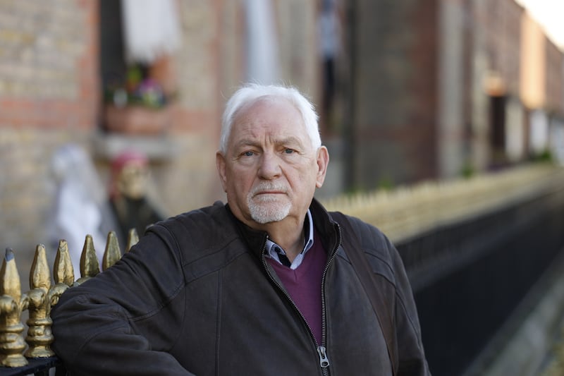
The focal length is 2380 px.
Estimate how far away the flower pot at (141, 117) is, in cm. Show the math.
Endpoints: (103, 118), (171, 120)
Physical size ≈ 24.7 cm
Size in the image = sqrt((171 - 103)^2 + (120 - 118)^2) = 68 px
Depth = focal length * physical size / size in the image = 2380 * 24.7 / 68 = 864.5 cm
